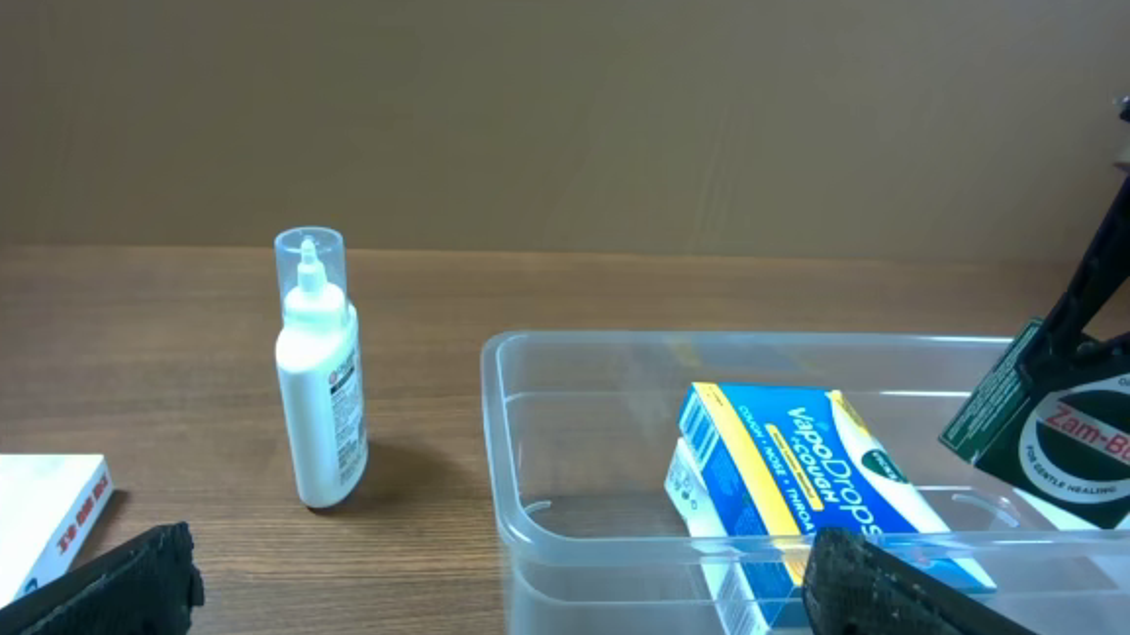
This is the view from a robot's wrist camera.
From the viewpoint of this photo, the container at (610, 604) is 21.4 centimeters away.
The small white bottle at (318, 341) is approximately 3.7 centimeters in width.
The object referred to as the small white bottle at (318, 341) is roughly 14.1 centimeters long.
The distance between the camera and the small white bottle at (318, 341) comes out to 28.6 centimeters.
